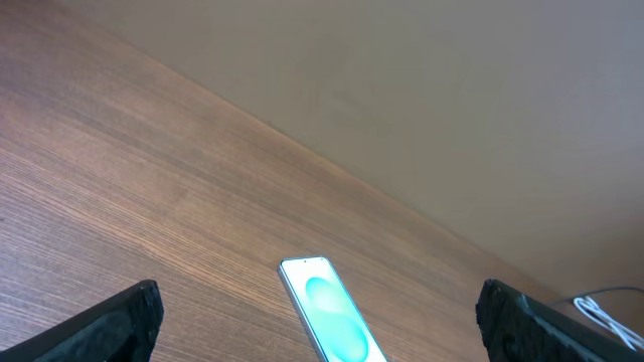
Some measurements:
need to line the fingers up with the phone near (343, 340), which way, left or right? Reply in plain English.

Horizontally, the phone near (343, 340) is offset from the gripper to the right.

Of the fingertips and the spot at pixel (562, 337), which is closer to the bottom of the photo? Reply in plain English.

The spot at pixel (562, 337) is nearer the bottom of the photo than the fingertips.

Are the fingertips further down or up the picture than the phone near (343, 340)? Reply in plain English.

The fingertips are further up in the picture.

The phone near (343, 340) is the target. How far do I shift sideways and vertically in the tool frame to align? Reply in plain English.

The alignment correction needed for the phone near (343, 340) in the gripper's own frame is 2.0 cm right and 19.9 cm down.

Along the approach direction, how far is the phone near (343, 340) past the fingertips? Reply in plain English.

Counting only the direction the gripper points, the phone near (343, 340) is ahead of the jaw tips by 14.0 cm.

